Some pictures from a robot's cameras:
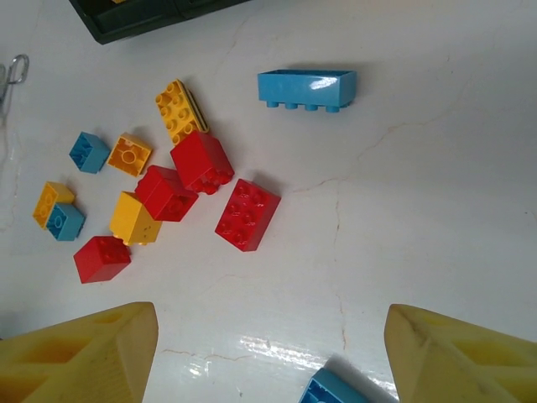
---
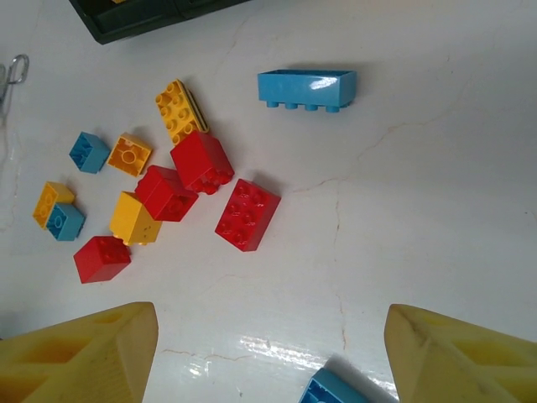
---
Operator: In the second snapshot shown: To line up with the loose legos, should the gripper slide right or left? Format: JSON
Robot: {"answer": "left"}
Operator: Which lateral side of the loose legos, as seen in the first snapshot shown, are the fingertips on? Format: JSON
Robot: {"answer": "right"}
